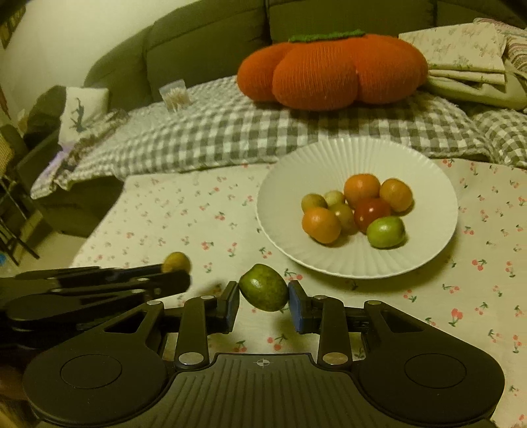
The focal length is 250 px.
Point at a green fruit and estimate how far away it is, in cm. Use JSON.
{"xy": [262, 285], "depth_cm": 12.9}
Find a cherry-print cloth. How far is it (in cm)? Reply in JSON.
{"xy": [471, 291], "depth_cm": 15.8}
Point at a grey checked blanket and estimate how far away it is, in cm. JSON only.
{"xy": [224, 129], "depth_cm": 38.9}
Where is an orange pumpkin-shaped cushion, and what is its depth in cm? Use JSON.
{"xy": [372, 68], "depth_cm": 26.3}
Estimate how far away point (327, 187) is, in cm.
28.4
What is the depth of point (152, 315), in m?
0.077
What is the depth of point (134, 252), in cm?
31.1
